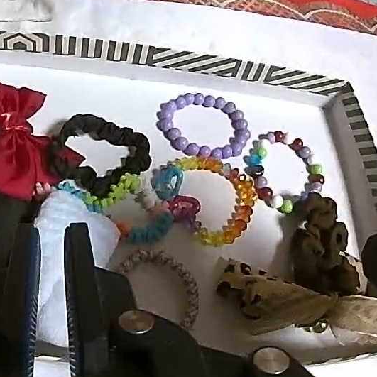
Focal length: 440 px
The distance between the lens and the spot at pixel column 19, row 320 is 0.08 m.
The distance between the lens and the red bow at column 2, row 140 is 0.25 m.
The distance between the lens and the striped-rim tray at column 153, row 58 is 0.33 m.
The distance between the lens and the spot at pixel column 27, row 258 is 0.10 m.
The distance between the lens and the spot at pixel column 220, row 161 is 0.33 m.
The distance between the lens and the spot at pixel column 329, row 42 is 0.46 m.
